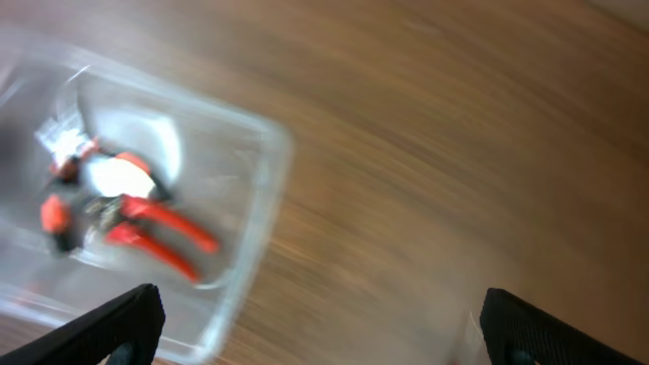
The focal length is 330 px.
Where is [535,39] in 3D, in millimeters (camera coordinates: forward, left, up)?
(361, -237, 158)

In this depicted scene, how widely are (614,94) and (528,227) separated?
0.179 meters

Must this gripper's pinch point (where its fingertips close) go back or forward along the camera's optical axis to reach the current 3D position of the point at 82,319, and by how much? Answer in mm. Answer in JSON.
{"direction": "back", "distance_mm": 25}

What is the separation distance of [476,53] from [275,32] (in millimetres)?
218

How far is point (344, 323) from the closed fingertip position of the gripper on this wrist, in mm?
266

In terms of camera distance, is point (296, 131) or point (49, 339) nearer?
point (49, 339)

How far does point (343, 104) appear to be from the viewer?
346 mm

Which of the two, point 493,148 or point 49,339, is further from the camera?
point 493,148

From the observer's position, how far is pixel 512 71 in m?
0.358

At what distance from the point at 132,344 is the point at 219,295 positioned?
265 millimetres

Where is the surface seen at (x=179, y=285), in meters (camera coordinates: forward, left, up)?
(0.328, 0.142, -0.104)

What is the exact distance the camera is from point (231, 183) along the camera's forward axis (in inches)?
13.21

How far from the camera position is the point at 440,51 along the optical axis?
35.4cm

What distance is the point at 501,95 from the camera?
356mm

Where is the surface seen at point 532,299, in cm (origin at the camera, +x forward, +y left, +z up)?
(34.7, -22.5, -12.6)

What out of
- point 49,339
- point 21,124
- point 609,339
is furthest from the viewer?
point 609,339

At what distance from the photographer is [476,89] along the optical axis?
354 mm

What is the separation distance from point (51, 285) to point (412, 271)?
1.187 feet

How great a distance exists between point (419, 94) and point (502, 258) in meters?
0.195

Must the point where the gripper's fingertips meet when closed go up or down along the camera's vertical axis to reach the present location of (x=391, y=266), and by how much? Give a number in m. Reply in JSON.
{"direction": "down", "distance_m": 0.053}

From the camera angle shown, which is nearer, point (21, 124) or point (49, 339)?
point (49, 339)

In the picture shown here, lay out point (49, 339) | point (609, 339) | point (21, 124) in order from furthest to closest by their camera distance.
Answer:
point (609, 339)
point (21, 124)
point (49, 339)

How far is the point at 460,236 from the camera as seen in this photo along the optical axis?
13.63 inches

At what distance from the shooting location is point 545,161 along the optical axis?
355mm

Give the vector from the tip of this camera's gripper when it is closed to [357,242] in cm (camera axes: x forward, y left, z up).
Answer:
(24.5, -3.7, -2.9)

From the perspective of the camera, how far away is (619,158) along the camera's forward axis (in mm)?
360

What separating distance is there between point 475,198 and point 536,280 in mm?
110
